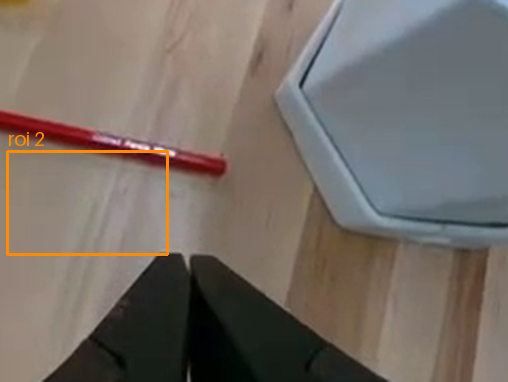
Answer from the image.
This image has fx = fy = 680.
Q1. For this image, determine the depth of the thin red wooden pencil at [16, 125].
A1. Approx. 263 millimetres.

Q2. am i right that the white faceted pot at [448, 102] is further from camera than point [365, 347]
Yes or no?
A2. No.

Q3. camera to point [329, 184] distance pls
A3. Approx. 300 millimetres.

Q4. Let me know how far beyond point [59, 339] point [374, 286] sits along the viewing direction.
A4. Approx. 58 millimetres.

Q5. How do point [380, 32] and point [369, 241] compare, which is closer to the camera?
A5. Point [380, 32].

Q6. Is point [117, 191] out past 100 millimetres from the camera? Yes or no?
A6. Yes.

